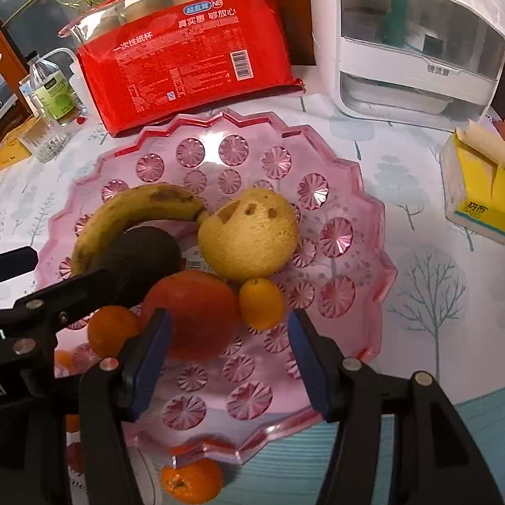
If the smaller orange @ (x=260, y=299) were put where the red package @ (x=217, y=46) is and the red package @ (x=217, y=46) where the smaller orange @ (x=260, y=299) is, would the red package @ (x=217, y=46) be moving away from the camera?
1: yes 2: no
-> 2: no
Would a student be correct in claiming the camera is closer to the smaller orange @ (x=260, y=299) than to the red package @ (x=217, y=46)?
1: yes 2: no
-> 1: yes
